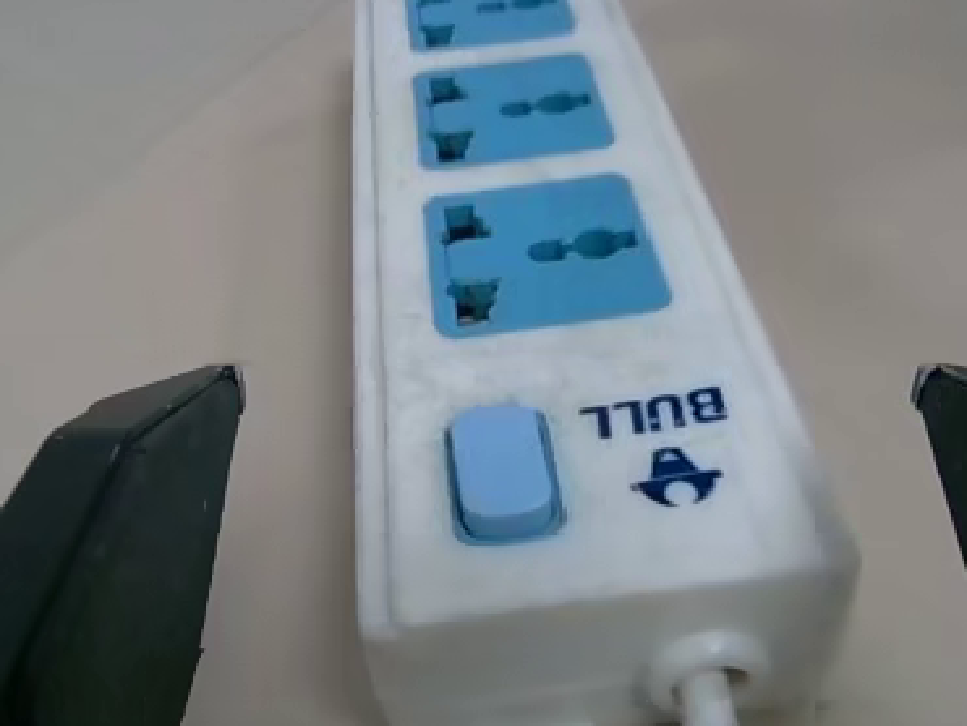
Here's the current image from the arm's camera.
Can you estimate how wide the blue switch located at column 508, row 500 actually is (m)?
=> About 0.013 m
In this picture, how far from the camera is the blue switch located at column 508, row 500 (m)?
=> About 0.125 m
